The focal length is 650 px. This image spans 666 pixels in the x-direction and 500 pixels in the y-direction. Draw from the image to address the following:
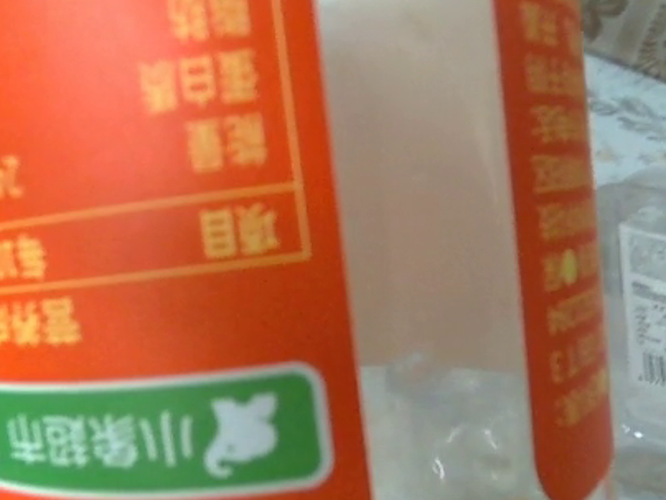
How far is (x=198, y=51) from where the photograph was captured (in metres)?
0.05

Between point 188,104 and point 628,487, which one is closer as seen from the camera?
point 188,104

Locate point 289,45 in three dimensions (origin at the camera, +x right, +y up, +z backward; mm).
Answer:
(-3, 15, -50)

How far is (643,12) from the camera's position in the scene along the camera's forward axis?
18.82 inches

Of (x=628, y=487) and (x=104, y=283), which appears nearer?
(x=104, y=283)

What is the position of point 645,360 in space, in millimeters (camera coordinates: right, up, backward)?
(115, -41, -237)

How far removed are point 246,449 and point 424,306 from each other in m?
0.02

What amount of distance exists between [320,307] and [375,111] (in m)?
0.02

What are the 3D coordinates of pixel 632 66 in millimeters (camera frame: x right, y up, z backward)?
(227, 138, -504)

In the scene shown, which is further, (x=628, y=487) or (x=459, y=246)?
(x=628, y=487)

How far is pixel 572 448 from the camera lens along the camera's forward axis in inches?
2.38

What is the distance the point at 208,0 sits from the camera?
4.8cm

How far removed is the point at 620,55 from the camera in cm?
50.4

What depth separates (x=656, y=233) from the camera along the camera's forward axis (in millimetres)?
286

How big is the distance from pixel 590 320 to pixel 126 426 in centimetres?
4.5

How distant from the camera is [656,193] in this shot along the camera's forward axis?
0.30m

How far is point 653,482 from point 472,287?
223 millimetres

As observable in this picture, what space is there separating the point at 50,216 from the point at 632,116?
17.60 inches

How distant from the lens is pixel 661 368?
23.6 cm

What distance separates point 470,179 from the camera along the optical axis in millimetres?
56

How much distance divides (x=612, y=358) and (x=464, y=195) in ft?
0.68
